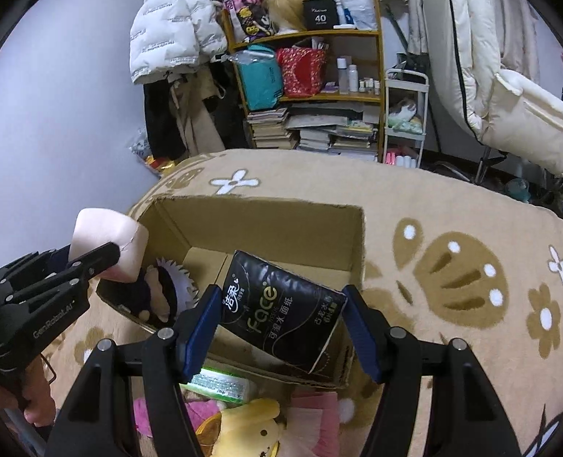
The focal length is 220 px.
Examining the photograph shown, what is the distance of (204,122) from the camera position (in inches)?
40.37

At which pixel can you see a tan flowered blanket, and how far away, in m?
(446,215), 0.303 m

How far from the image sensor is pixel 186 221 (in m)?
0.272

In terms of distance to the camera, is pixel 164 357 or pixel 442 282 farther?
pixel 442 282

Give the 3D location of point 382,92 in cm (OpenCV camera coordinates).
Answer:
(43.3, -58.5, 76.4)

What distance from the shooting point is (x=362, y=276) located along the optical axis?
0.143m

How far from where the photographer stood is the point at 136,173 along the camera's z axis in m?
1.098

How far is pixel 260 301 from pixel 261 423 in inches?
5.11

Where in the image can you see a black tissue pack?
(282, 310)

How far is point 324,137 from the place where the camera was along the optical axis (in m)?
1.050

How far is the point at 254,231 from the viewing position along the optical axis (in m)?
0.250

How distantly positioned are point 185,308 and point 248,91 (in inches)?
39.77

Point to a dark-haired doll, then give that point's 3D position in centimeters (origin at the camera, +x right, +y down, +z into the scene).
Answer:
(162, 291), at (-13.3, 7.1, 21.9)

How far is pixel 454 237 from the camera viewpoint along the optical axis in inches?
10.50

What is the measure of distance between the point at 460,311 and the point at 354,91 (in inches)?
40.89

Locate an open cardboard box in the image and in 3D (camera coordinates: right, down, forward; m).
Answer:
(268, 222), at (-0.013, -0.006, 0.230)

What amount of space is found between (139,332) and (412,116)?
1.178m

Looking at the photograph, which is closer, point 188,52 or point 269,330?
point 269,330

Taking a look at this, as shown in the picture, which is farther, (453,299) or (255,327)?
(453,299)

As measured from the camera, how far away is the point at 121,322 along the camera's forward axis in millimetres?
254

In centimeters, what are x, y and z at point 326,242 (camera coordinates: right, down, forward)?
(4.6, 1.5, 23.0)
